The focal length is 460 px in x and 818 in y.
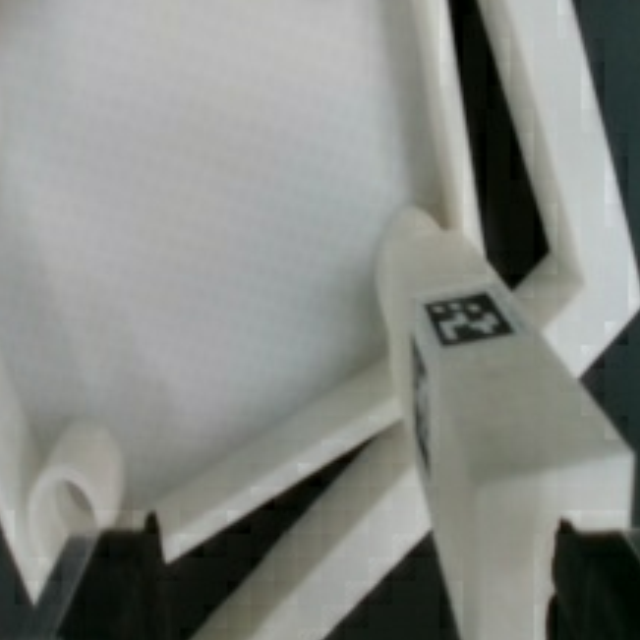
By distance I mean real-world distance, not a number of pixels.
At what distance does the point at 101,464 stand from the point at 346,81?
14.5 cm

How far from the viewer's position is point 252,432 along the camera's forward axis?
8.88 inches

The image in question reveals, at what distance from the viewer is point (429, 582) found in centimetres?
24.8

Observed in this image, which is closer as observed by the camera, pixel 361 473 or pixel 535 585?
pixel 535 585

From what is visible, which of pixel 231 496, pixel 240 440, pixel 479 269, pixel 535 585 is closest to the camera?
pixel 535 585

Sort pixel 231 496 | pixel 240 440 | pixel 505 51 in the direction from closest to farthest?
pixel 505 51 < pixel 231 496 < pixel 240 440

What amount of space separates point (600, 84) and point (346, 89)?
4.35 inches

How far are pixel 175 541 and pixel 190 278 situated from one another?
0.215 feet

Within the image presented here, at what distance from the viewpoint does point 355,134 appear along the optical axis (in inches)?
7.90

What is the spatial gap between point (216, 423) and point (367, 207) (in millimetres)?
92

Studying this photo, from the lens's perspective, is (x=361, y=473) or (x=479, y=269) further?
(x=361, y=473)

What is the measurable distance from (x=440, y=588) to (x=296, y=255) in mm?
129

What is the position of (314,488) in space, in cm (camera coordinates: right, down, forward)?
(-0.3, 4.7, 23.1)

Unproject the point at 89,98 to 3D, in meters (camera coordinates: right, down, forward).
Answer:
(-0.095, -0.051, 0.194)

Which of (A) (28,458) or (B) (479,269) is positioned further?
(A) (28,458)

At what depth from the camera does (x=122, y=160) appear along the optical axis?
0.654 feet

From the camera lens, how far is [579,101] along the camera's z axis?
17.5 cm

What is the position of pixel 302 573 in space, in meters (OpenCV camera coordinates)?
(-0.008, 0.066, 0.215)

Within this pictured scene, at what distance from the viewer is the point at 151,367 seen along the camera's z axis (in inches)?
8.56

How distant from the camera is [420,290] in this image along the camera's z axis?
6.01 inches

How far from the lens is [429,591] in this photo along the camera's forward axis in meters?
0.249

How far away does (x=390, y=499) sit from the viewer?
0.677 feet

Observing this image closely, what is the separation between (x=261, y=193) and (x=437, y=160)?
7.8 centimetres
